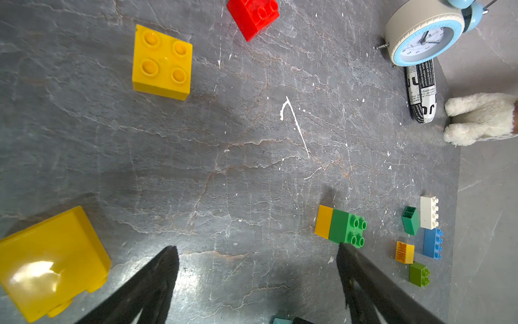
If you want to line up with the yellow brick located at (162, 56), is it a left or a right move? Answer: left
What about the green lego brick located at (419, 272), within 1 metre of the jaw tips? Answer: yes
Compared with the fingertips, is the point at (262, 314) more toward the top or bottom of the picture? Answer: bottom
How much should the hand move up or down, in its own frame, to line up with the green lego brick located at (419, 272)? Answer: down by 265 millimetres
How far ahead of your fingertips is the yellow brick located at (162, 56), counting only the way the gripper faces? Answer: 62 millimetres
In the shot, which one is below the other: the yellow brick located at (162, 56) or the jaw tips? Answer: the jaw tips
